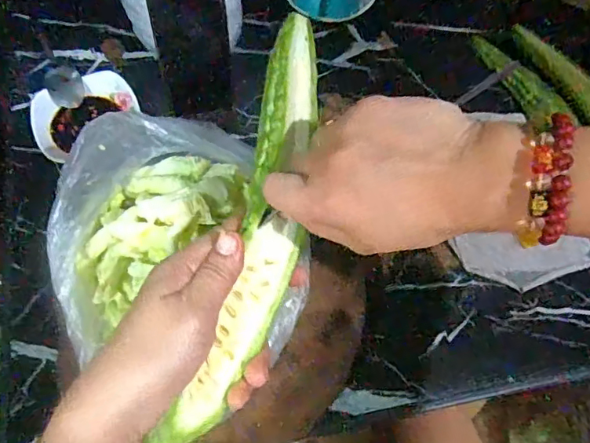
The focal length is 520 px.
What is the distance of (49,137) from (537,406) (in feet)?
2.961

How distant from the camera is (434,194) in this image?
10.52 inches

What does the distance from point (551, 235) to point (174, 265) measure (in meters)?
0.195

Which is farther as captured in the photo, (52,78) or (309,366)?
(52,78)

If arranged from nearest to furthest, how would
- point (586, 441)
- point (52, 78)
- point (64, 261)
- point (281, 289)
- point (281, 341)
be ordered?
point (281, 289) < point (64, 261) < point (281, 341) < point (52, 78) < point (586, 441)

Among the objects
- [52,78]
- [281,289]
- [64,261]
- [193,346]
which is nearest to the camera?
[193,346]

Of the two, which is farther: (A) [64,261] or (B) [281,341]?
(B) [281,341]

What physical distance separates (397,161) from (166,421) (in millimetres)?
182

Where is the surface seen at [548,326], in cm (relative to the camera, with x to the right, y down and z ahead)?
(23.5, 9.8, 50.7)

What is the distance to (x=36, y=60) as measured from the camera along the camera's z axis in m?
0.579

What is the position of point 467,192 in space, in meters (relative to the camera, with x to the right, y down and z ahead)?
(0.084, -0.015, 0.263)

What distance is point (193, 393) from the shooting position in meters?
0.285

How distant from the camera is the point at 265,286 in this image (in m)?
0.310

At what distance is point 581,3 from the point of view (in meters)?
0.680

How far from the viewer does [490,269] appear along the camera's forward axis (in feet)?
1.708

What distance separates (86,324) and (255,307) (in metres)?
0.148

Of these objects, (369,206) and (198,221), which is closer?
(369,206)

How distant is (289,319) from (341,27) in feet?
1.291

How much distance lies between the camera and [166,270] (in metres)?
0.292

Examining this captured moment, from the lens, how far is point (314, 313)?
43.1 cm

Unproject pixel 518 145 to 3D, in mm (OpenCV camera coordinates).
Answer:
(107, -36, 257)

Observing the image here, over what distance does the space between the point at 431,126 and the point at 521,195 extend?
0.055 metres

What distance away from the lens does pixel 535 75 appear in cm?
62.0
